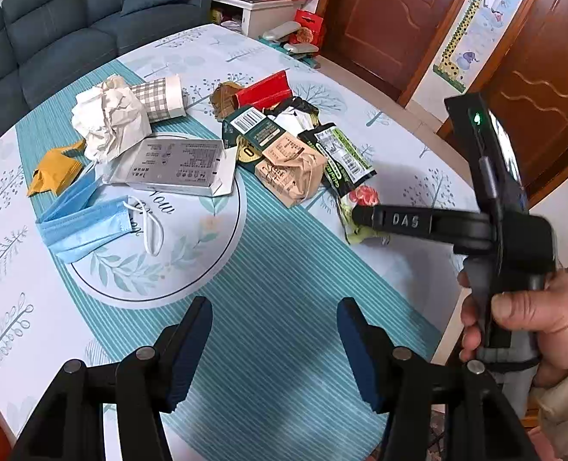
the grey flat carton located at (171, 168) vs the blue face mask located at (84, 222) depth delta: 4.8 cm
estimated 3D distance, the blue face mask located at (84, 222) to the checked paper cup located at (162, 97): 15.5 cm
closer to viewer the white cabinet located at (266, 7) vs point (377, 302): Point (377, 302)
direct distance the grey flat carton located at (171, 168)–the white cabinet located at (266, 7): 172.4 cm
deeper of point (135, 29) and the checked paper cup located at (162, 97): Point (135, 29)
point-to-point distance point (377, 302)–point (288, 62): 40.7 cm
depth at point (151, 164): 23.3 cm
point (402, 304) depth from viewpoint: 23.7 cm
